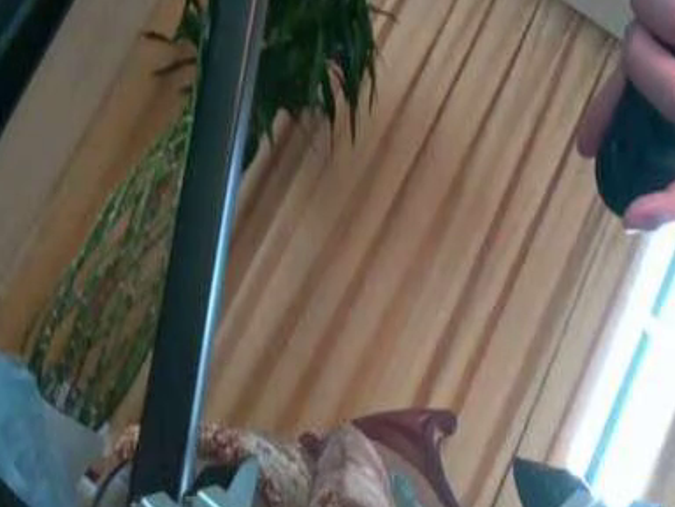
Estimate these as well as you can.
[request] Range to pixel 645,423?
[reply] approximately 2.272 m
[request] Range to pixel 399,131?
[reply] approximately 2.496 m
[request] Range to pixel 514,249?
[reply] approximately 2.338 m
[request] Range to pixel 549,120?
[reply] approximately 2.471 m
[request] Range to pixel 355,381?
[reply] approximately 2.213 m
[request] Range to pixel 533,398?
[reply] approximately 2.183 m
